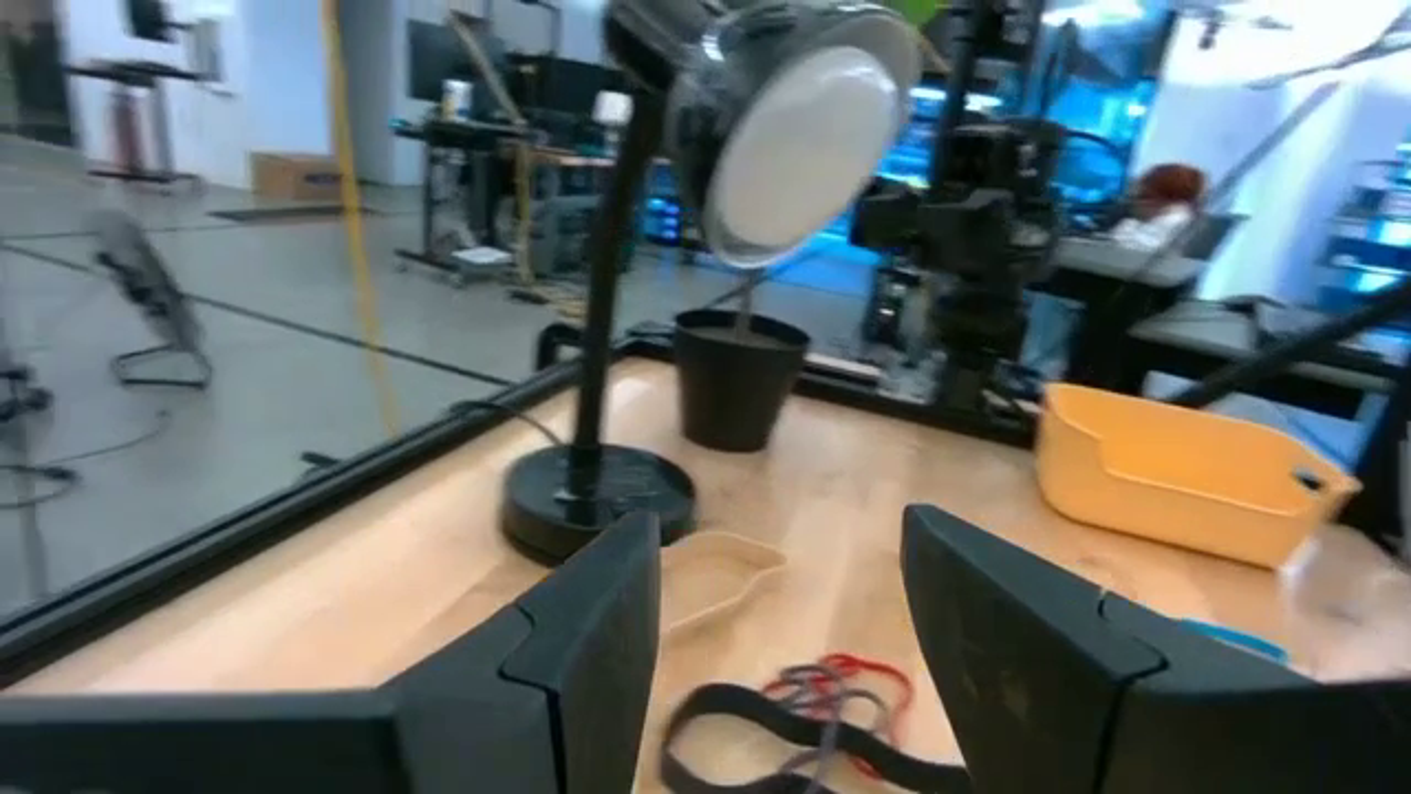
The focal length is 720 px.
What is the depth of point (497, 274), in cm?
468.3
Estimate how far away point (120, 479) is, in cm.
191.8
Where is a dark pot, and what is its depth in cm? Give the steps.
Location: (737, 371)
Edge pixels: (681, 373), (787, 391)
Apparent span = sqrt((787 - 681)^2 + (391 - 373)^2) = 108 px
Real span: about 8.9 cm
Distance = focal length * real span / apparent span = 720 * 8.9 / 108 = 59.3 cm
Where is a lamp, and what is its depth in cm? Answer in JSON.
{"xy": [777, 80], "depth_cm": 28.6}
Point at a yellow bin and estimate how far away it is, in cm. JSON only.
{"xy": [1202, 497], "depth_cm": 53.4}
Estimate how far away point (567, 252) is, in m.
5.026
